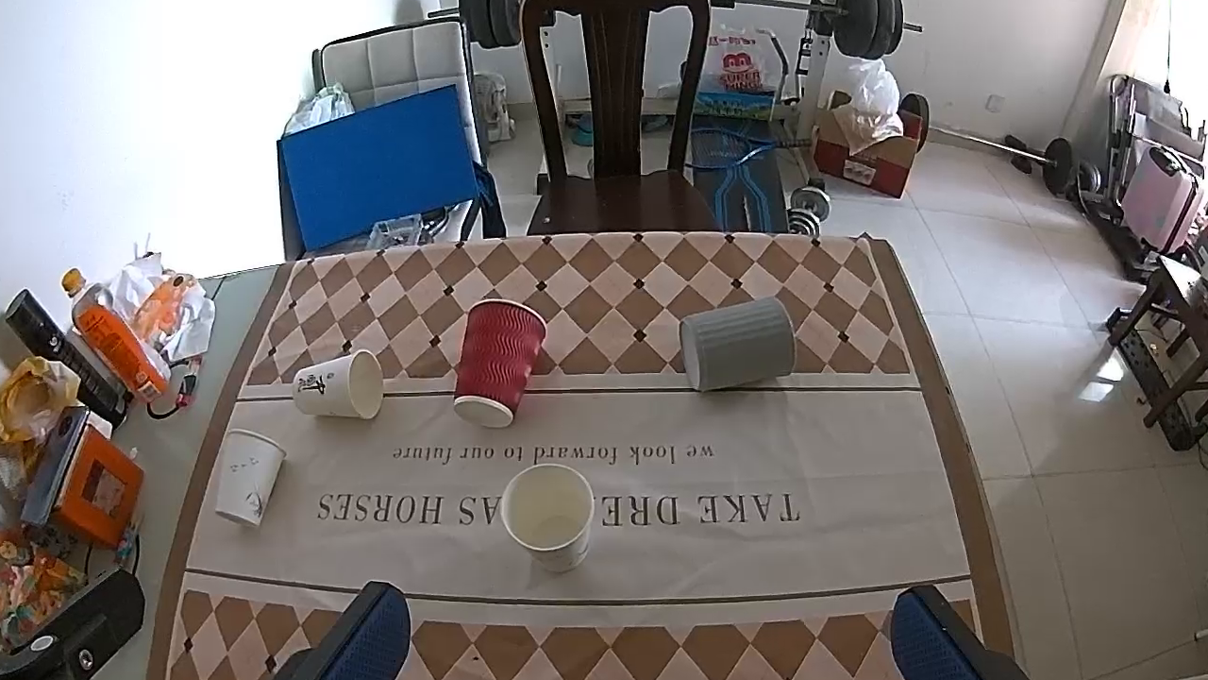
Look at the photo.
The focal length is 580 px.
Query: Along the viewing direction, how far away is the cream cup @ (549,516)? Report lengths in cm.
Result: 47.6 cm
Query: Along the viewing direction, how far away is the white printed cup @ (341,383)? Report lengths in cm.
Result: 54.1 cm
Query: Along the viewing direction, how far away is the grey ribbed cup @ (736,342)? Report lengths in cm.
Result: 56.0 cm
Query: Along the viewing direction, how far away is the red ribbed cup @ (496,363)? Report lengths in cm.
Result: 55.2 cm
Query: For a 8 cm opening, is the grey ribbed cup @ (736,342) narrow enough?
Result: No
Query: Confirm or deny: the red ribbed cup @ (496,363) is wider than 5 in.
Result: No
